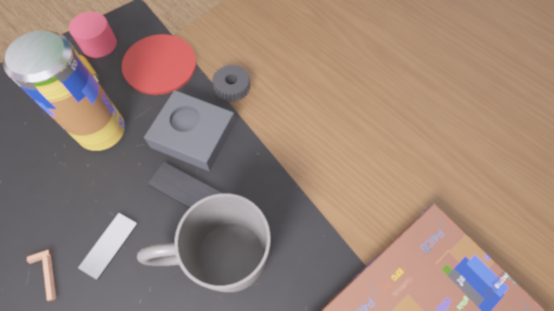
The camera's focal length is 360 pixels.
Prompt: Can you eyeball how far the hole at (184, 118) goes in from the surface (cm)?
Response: 0.7 cm.

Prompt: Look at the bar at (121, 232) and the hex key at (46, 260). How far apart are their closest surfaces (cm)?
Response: 2.3 cm.

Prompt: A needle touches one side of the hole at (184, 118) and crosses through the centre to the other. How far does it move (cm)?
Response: 3.3 cm.

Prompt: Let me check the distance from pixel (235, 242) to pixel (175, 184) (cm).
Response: 8.9 cm.

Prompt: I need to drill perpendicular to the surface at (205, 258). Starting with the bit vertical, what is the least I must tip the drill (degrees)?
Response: 0 degrees.

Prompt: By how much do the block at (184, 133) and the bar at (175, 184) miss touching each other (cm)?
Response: 1.1 cm.

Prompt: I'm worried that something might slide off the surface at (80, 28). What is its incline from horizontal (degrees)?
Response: 0 degrees.

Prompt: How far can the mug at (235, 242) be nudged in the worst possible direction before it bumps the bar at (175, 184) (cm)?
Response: 1.3 cm.

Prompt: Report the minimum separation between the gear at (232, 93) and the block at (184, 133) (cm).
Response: 2.3 cm.

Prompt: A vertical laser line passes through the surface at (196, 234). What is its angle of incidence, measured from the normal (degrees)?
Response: 87 degrees.

